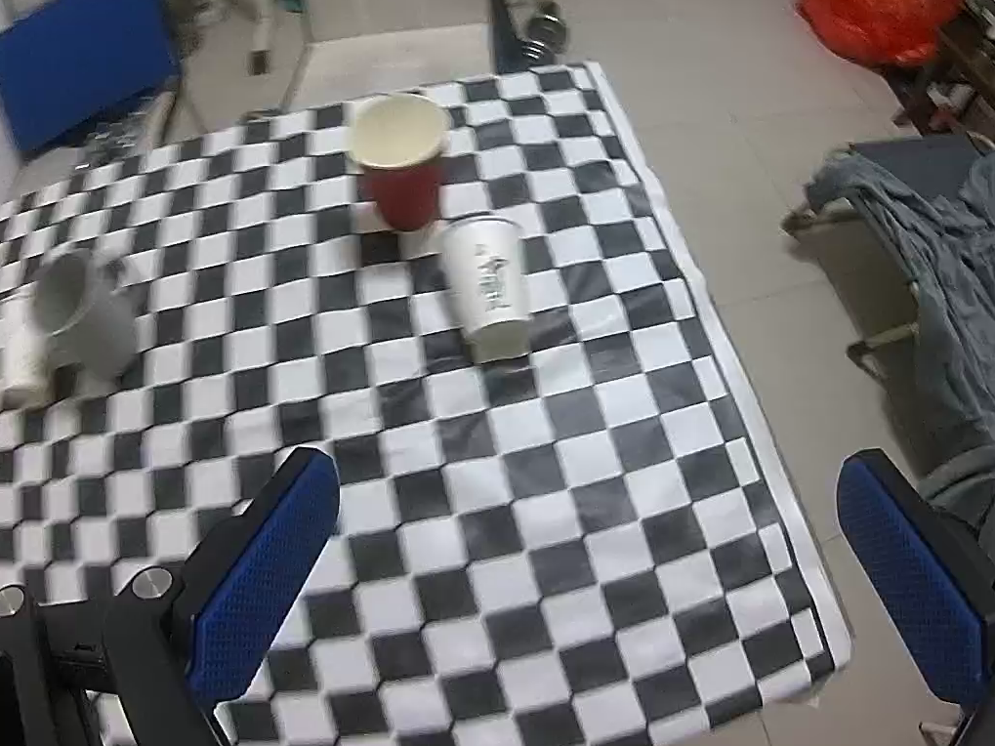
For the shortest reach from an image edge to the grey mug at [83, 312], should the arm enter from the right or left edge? Left
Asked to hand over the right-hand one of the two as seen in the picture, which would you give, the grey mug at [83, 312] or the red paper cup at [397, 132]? The red paper cup
